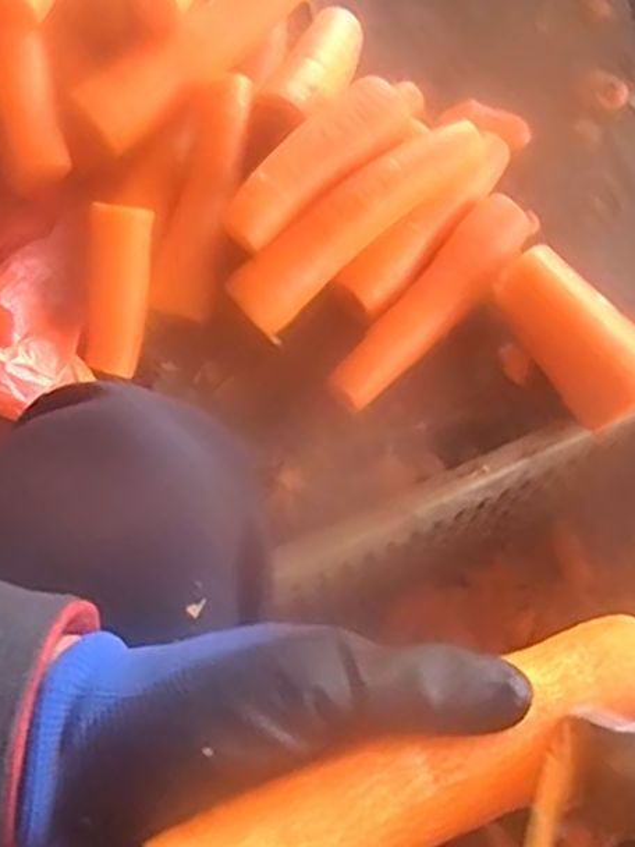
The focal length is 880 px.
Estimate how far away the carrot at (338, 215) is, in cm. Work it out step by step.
Edge pixels: (244, 316), (466, 120)
Real size ≈ 17.5 cm
Size in pixels = √((466 − 244)² + (316 − 120)²) = 296 px
Distance = focal length × real size ÷ size in pixels = 880 × 17.5 ÷ 296 = 52.0 cm
